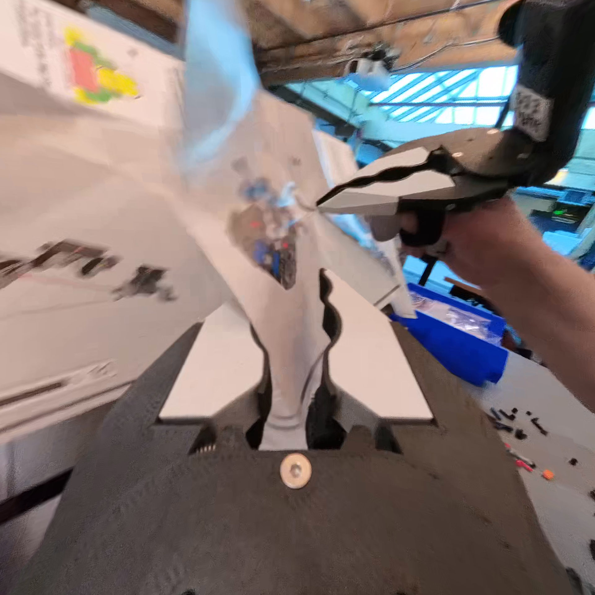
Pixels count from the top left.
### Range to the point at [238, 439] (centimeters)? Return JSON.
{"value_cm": 5.8}

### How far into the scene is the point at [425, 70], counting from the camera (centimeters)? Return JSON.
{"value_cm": 374.1}

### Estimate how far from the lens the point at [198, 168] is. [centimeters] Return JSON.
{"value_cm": 10.3}

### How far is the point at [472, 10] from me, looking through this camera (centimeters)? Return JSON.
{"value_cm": 313.8}

